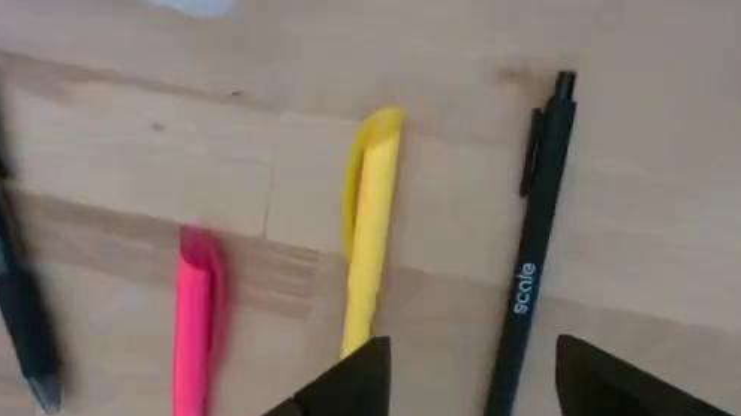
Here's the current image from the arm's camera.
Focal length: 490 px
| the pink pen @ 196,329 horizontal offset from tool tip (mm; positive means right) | -90 |
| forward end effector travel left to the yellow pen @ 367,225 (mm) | 60 |
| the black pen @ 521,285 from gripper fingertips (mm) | 62 |
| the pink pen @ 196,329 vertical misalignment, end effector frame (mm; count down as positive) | 22 |
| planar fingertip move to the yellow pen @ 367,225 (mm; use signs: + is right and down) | -30, -13 |
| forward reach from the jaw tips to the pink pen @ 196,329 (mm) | 54 |
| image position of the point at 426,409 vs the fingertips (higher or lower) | lower |
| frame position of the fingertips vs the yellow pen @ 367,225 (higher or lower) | lower |
